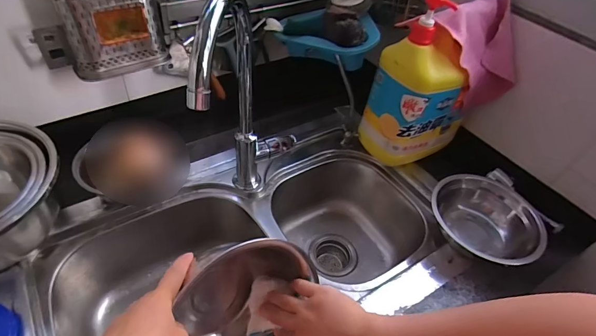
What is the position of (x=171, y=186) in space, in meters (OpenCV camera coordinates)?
(-0.239, 0.036, 0.666)

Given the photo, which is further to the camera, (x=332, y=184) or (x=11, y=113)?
(x=332, y=184)

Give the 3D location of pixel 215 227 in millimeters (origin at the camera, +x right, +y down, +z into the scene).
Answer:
(-167, 119, 707)

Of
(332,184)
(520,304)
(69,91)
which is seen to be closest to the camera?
(520,304)

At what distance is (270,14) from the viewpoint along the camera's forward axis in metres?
0.758

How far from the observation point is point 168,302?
0.318 meters

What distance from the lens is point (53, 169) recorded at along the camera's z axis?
534 mm

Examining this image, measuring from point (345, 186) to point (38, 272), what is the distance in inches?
24.14

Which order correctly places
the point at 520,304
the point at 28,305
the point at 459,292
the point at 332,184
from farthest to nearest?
the point at 332,184 > the point at 459,292 > the point at 28,305 > the point at 520,304

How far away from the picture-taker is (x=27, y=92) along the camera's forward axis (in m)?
0.625

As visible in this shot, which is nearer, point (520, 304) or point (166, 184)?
point (520, 304)

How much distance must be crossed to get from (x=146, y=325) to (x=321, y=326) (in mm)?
178

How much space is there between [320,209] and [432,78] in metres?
0.405

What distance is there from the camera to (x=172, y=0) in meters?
0.633

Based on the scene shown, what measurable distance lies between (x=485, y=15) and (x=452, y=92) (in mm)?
133

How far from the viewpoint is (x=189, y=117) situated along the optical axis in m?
0.845

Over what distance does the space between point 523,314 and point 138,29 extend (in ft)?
2.079

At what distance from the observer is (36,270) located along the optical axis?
53.9 centimetres

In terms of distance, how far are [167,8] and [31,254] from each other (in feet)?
1.532

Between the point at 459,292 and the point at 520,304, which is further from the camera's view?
the point at 459,292

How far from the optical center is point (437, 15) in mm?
613

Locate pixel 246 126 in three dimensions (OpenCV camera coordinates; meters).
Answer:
(-0.087, -0.070, 0.606)

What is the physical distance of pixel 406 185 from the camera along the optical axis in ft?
2.464
